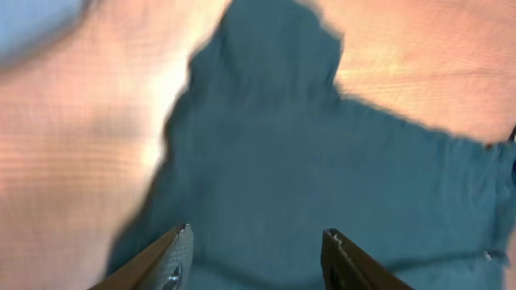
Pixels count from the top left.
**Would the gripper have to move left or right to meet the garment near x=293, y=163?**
right

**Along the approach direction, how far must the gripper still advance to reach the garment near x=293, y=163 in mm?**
173

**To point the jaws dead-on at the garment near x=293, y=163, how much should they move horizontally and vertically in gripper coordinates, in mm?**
right by 37; down by 69

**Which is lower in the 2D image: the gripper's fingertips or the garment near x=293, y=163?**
the gripper's fingertips

